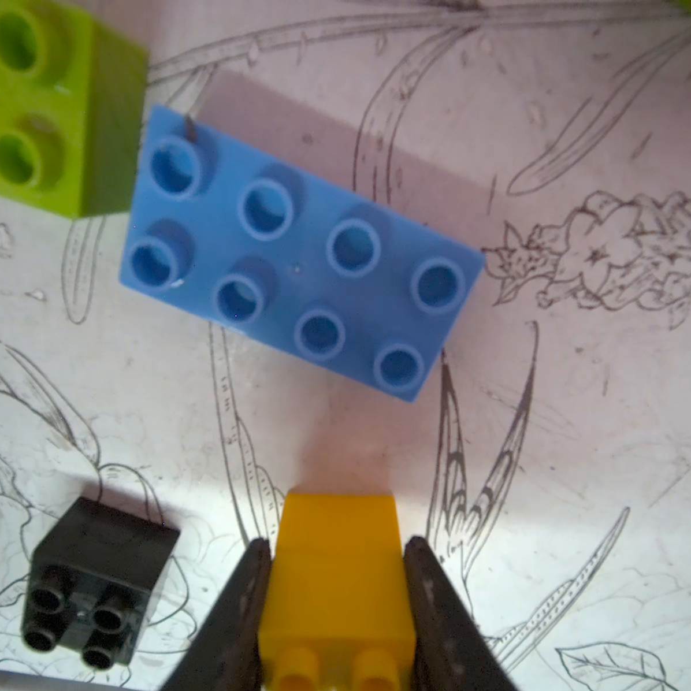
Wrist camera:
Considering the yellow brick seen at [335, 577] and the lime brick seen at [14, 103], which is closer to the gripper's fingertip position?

The yellow brick

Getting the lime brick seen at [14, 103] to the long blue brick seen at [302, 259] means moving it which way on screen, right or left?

Right

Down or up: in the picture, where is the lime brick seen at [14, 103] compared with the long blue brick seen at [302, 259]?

Up

